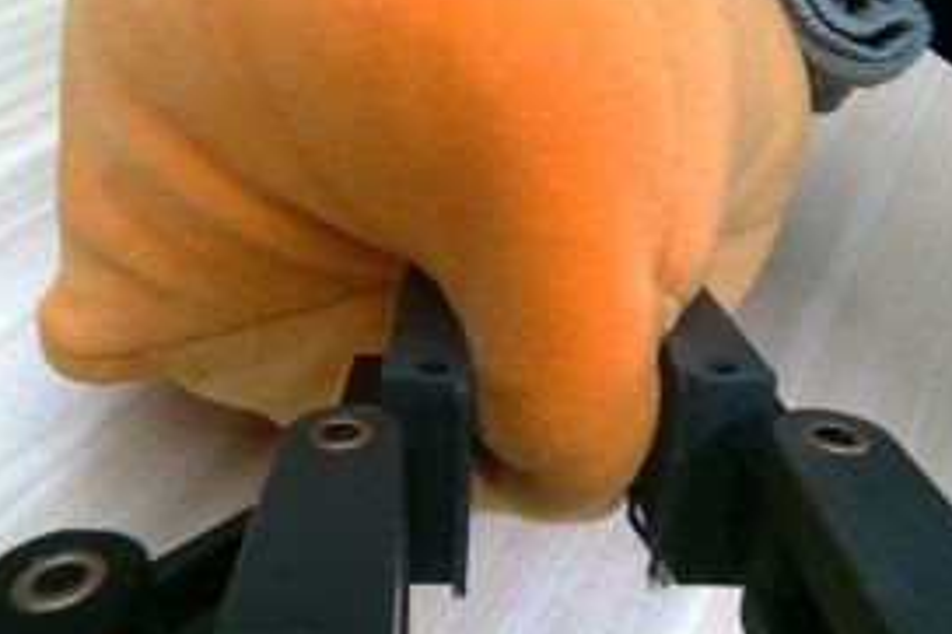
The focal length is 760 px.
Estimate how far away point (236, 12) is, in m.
0.075
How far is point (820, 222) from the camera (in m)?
0.251
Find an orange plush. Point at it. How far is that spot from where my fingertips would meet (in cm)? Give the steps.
Where the fingertips would meet: at (544, 331), depth ≈ 11.4 cm
Orange plush: at (439, 124), depth ≈ 7.3 cm
Ahead = object depth − fingertip depth = 7.3 − 11.4 = -4.1 cm
Right of the fingertips ≈ -1.3 cm
Down from the fingertips ≈ -2.2 cm
Distance = √(ahead² + right² + down²) = √((-4.1)² + (-1.3)² + (-2.2)²) = 4.8 cm
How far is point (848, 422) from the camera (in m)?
0.073
